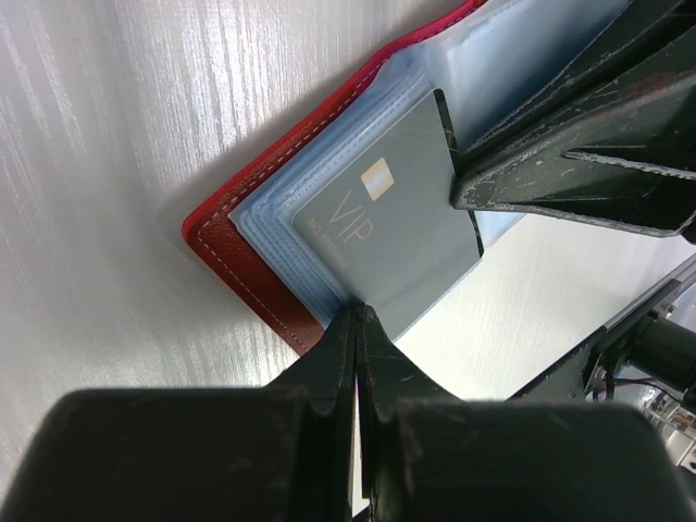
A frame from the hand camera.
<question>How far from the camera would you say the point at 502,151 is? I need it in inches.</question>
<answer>5.2in</answer>
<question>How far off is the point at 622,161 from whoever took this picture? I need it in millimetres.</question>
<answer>130mm</answer>
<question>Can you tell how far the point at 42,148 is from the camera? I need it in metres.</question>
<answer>0.081m</answer>
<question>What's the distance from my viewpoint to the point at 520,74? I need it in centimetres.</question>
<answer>14.3cm</answer>
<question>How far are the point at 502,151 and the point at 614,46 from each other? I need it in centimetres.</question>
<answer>4.3cm</answer>
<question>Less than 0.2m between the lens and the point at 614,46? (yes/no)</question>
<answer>yes</answer>
